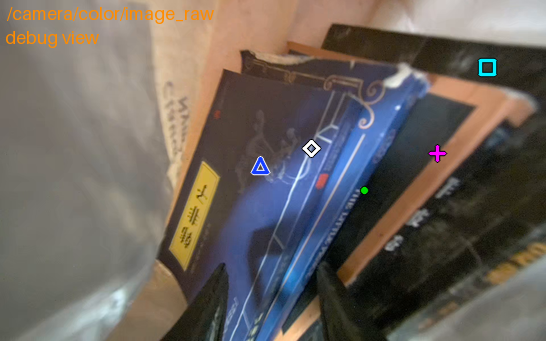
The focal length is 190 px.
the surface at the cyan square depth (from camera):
7.2 centimetres
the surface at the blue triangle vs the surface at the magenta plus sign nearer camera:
the surface at the magenta plus sign
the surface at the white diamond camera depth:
8.9 centimetres
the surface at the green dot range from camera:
8.6 centimetres
